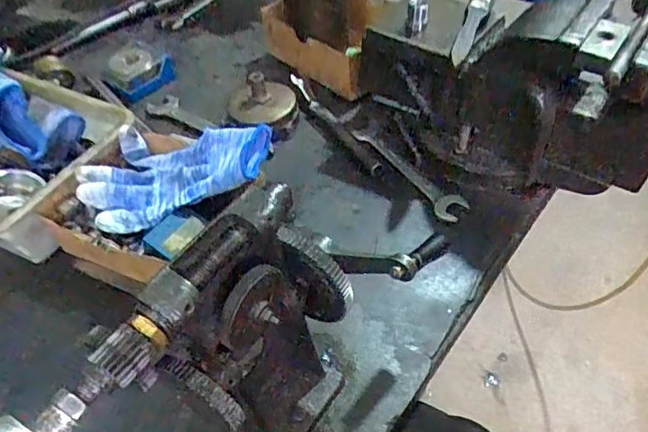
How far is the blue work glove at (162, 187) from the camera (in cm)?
47.7
